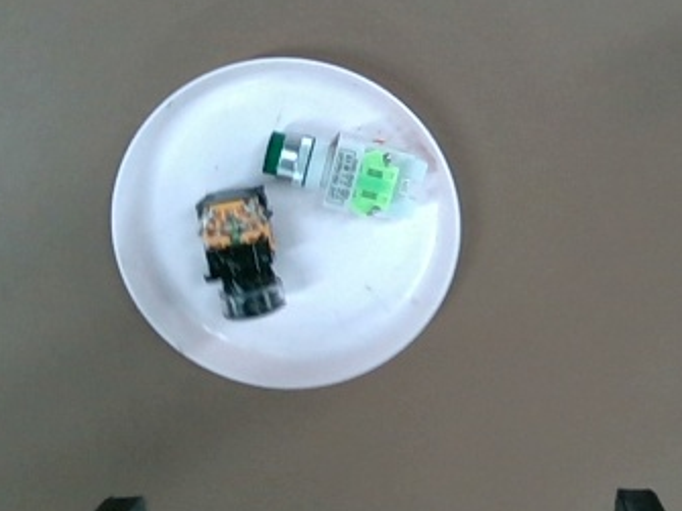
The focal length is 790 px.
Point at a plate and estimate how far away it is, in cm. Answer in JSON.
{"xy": [369, 279], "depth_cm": 45.3}
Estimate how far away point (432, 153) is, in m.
0.423
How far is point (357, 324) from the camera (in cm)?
45.8
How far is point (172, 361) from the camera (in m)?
0.457
